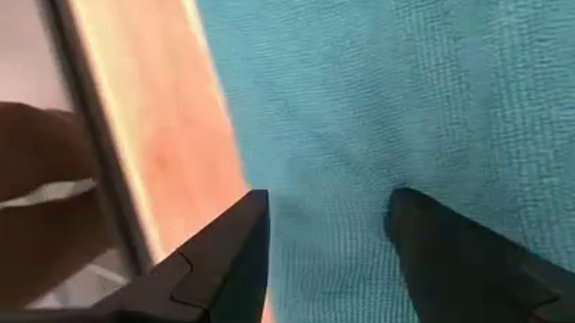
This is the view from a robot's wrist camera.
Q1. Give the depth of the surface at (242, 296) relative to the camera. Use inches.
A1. The surface at (242, 296) sits about 2.9 in away.

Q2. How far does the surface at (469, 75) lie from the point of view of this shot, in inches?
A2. About 3.9 in from the camera.

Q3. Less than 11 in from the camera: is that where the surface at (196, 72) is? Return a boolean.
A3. true

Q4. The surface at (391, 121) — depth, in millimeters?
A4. Maybe 110 mm.

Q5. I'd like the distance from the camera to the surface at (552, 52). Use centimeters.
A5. I'd say 9.0 cm.

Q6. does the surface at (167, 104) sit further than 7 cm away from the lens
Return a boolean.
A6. true

